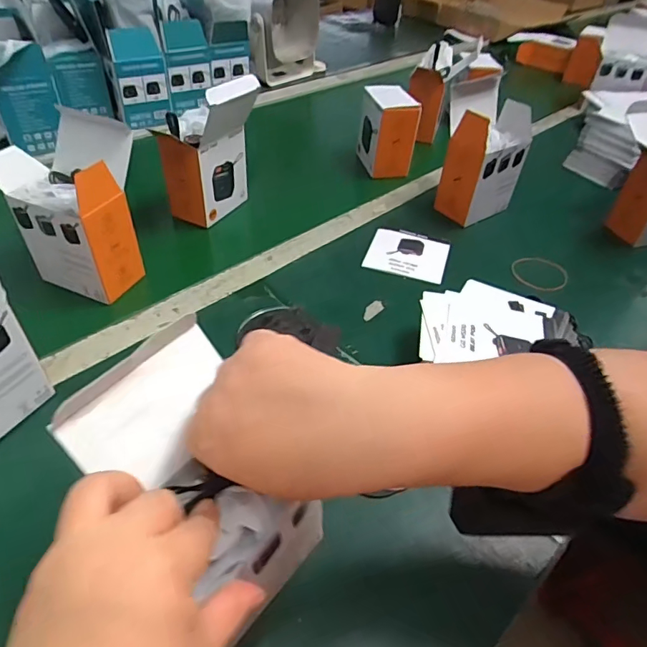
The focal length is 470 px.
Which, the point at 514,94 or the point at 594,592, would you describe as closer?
the point at 594,592

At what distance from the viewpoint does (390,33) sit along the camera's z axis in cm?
142.7

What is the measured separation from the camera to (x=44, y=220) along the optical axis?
46.8cm

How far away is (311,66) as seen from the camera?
1.099 m

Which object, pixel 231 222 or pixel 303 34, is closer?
pixel 231 222

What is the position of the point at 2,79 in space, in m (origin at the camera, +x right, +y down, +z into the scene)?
(-0.446, -0.339, 0.654)

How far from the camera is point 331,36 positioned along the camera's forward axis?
132.6 cm

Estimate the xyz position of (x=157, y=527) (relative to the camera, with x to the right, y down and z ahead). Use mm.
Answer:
(-69, 85, 195)

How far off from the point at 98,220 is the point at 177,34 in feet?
1.699

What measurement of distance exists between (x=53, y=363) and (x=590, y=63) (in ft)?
3.939

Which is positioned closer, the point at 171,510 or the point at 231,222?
the point at 171,510

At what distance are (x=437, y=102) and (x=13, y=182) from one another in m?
0.660

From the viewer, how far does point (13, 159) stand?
1.600 feet

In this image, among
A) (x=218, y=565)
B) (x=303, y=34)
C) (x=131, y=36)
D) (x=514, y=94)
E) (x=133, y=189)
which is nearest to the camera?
(x=218, y=565)

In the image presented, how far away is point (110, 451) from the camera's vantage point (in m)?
0.247

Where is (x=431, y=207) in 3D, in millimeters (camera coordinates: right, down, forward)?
(161, -173, 701)

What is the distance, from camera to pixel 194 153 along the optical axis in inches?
22.44

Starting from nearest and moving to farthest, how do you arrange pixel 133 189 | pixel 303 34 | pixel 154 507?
1. pixel 154 507
2. pixel 133 189
3. pixel 303 34

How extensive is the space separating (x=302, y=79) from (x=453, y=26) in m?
0.681

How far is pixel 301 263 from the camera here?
0.592 meters

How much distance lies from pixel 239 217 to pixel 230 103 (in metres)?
0.180

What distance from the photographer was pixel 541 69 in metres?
1.259

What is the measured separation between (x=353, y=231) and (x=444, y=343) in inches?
10.42
